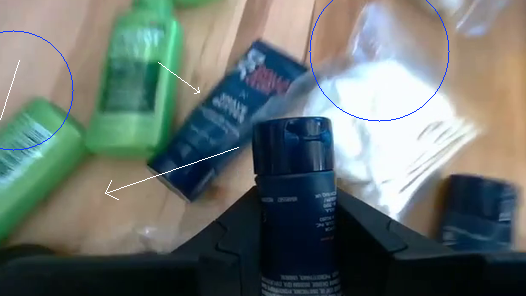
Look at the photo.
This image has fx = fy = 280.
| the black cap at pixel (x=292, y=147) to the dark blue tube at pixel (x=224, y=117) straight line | 2.3 inches |
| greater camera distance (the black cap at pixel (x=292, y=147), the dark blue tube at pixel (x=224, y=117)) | The dark blue tube |
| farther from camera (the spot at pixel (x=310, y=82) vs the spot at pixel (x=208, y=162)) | The spot at pixel (x=310, y=82) |
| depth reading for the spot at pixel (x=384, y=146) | 5.0 inches |
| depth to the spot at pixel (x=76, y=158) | 5.3 inches |
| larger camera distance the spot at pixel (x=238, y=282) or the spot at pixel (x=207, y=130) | The spot at pixel (x=207, y=130) |
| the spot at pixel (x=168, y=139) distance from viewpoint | 5.5 inches |
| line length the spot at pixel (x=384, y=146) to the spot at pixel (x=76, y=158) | 5.8 inches |
